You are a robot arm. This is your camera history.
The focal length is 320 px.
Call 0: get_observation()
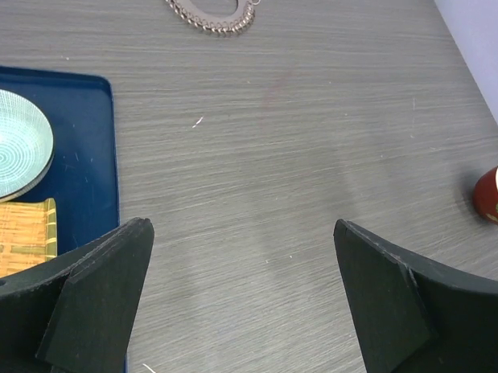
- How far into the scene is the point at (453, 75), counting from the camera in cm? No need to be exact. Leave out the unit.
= 68
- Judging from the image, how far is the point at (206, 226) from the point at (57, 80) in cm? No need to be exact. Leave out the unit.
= 25
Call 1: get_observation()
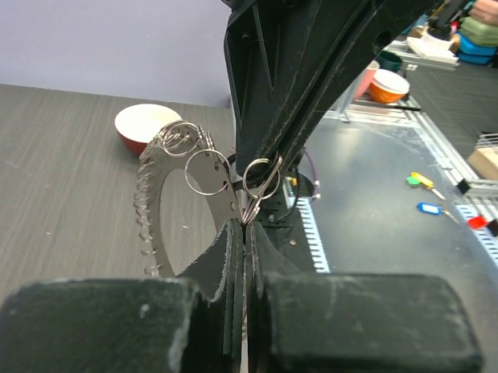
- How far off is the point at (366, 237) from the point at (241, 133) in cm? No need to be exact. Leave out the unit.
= 47
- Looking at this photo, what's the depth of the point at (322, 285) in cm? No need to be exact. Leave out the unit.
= 3
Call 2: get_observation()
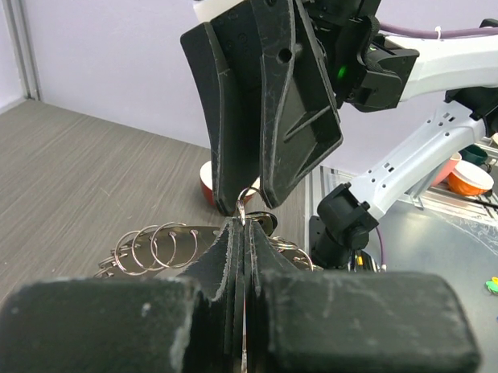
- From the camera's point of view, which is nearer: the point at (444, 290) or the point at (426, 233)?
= point at (444, 290)
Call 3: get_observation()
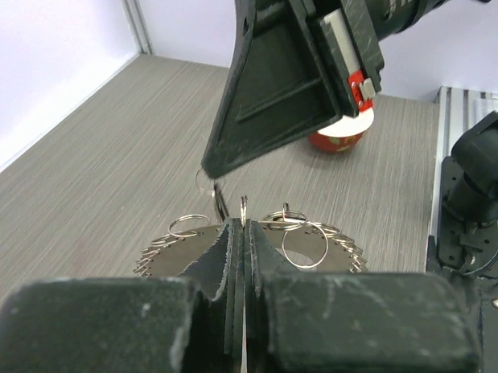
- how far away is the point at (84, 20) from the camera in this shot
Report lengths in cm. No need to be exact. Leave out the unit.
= 67
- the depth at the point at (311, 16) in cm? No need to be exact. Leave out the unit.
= 15
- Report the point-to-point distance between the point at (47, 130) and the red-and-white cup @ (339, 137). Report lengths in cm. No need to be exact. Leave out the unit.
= 56
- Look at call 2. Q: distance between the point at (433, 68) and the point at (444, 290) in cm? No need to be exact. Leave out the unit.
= 36
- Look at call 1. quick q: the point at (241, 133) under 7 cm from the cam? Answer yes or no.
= No.
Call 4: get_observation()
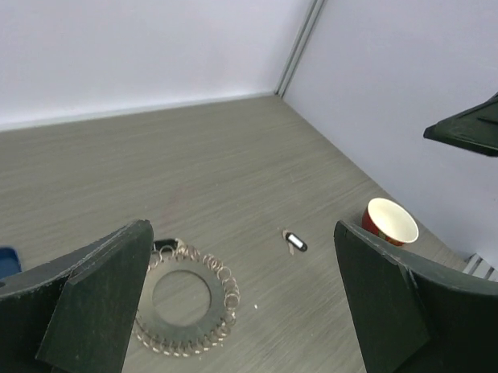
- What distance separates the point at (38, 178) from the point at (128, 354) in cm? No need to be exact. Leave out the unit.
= 33
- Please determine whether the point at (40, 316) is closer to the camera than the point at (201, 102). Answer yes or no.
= Yes.
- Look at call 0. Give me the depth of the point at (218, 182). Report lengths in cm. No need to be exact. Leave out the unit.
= 40
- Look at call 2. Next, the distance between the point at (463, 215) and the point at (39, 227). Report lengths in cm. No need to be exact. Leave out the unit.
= 93
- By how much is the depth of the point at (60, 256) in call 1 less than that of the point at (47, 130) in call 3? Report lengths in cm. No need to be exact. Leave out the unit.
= 20
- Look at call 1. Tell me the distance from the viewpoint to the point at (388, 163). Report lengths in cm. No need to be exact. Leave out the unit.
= 72
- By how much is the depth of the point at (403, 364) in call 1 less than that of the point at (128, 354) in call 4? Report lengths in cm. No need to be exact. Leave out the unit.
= 36
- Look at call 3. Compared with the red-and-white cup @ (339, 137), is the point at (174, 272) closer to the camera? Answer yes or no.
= Yes.
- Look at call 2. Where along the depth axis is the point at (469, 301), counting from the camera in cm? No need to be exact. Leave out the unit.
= 58
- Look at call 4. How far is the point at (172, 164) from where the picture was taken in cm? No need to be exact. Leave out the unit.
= 65
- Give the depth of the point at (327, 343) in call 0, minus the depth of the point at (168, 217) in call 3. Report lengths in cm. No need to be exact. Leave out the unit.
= -9
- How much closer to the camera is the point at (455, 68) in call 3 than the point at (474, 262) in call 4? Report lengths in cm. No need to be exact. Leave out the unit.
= 13
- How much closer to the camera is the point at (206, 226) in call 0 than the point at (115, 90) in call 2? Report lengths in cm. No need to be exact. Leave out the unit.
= 39
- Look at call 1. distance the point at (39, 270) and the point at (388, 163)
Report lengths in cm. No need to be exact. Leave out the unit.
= 69
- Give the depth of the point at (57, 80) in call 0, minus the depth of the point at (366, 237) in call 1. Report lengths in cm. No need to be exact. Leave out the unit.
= -19
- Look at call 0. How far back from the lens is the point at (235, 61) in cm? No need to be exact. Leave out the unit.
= 48
